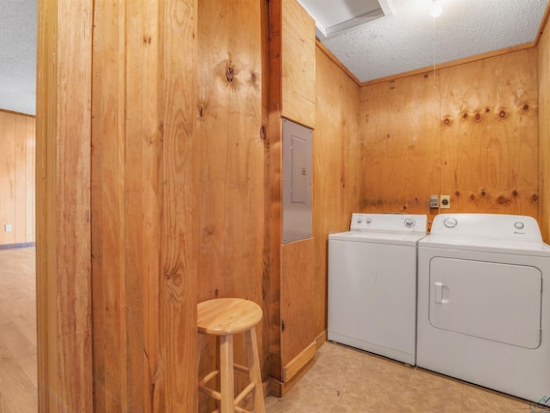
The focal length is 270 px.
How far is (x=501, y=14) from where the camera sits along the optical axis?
70.8 inches

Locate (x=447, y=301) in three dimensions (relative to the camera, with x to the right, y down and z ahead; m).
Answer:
(1.07, 0.59, 1.74)

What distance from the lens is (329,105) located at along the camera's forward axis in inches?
87.7

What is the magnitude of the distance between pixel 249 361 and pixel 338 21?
2103 mm

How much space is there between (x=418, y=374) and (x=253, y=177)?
162 centimetres

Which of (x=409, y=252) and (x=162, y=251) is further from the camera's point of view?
(x=409, y=252)

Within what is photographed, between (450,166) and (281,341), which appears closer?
(281,341)

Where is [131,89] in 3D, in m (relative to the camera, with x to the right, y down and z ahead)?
(-0.45, -0.36, 0.83)

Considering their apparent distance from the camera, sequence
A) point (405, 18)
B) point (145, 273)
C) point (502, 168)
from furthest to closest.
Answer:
point (502, 168) > point (405, 18) > point (145, 273)

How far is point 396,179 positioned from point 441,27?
3.91 feet

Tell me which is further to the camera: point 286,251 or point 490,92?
point 490,92

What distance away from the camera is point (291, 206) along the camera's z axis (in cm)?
164

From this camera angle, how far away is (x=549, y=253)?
1499 mm

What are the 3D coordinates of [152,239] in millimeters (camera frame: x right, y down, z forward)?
(-368, 98, 800)

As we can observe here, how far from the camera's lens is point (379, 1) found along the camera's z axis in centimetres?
165

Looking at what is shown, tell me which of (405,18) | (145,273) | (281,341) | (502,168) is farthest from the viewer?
(502,168)

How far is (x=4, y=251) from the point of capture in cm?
436

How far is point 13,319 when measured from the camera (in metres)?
2.16

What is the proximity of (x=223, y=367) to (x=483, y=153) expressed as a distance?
2479mm

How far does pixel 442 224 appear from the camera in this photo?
219 cm

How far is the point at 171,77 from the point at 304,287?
141 cm

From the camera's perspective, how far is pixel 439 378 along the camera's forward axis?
174cm

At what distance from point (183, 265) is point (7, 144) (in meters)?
5.78
